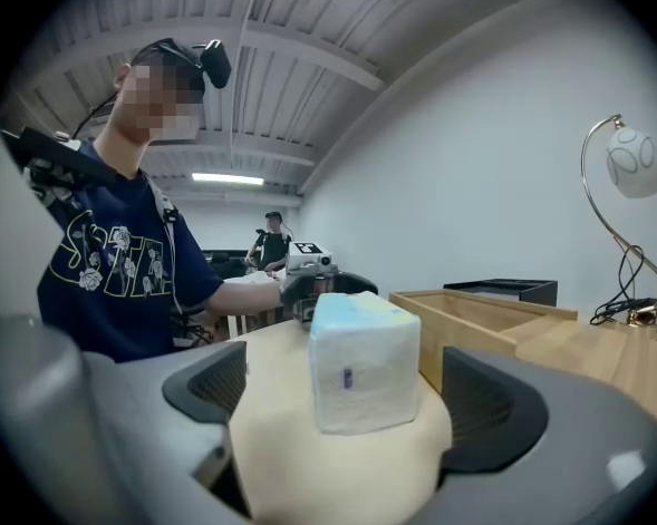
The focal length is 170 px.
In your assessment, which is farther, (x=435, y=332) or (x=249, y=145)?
(x=249, y=145)

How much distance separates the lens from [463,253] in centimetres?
93.0

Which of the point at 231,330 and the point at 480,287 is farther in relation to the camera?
the point at 231,330

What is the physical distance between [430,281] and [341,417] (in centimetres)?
132.7

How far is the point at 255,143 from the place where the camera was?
231.3cm

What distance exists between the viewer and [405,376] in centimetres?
9.8

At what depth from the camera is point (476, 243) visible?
843 millimetres

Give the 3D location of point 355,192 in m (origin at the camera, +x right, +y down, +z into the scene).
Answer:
(0.321, -0.868, 1.972)

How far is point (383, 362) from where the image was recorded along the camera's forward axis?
0.10 metres

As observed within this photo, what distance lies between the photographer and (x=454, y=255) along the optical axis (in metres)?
0.99

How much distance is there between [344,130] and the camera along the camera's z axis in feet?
6.23

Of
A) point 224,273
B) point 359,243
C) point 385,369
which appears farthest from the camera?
point 224,273

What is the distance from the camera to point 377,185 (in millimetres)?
1627

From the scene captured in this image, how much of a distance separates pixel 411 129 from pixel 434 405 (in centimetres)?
182.0

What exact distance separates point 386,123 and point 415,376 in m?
2.11

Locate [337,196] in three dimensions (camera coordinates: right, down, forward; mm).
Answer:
(122, -959, 2361)

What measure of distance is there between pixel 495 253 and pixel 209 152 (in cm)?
421.6

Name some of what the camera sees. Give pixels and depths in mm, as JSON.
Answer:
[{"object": "pack", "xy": [363, 359], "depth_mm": 98}]
